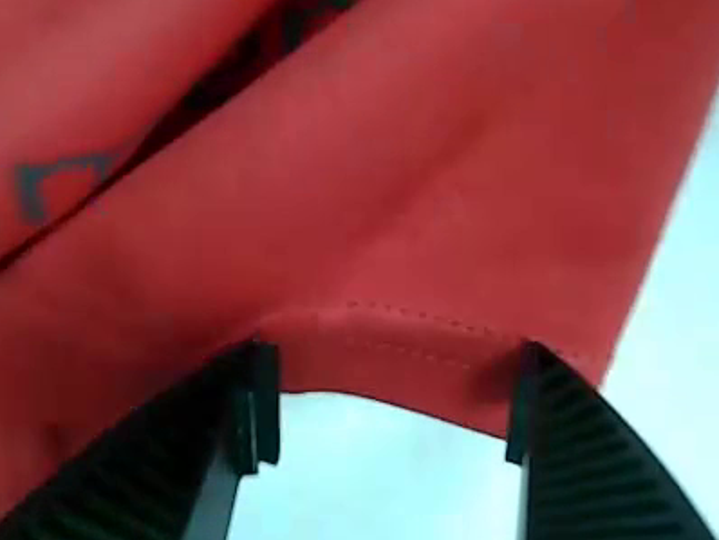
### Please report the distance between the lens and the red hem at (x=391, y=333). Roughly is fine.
Estimated at 14 centimetres.

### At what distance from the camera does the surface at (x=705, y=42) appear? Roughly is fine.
Around 12 centimetres.

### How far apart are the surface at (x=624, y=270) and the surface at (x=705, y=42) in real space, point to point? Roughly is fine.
It's about 4 centimetres.

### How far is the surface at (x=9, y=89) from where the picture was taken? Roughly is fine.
The depth is 11 centimetres.

